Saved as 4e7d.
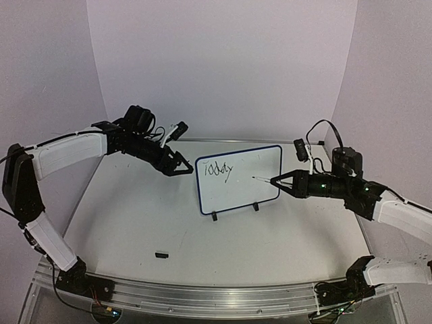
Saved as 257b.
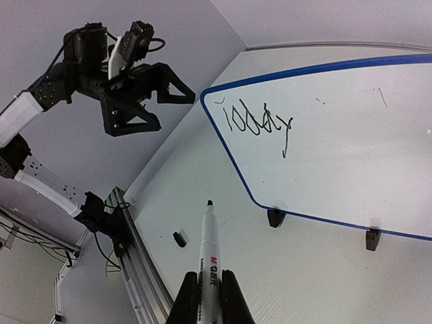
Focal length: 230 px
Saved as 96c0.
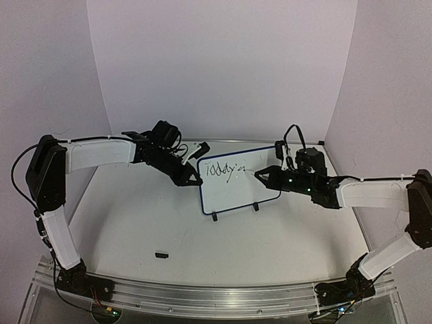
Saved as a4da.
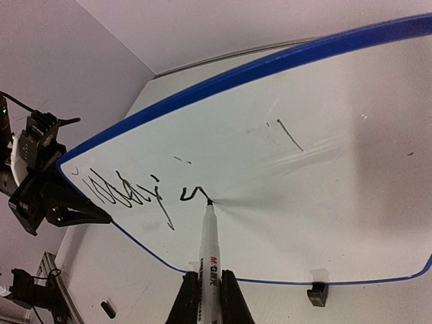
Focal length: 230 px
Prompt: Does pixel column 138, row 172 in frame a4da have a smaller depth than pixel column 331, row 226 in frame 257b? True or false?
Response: true

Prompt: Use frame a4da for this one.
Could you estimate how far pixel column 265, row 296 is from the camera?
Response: 23.0 cm

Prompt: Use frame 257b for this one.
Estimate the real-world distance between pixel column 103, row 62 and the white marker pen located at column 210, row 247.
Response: 34.7 cm

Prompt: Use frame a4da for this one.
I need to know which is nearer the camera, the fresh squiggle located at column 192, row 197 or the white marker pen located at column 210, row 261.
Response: the white marker pen

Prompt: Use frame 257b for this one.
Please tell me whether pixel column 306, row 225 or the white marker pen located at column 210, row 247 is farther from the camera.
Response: pixel column 306, row 225

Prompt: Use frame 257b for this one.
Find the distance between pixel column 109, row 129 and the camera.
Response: 30.2 cm

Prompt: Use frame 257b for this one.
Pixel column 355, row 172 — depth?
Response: 20.9 cm

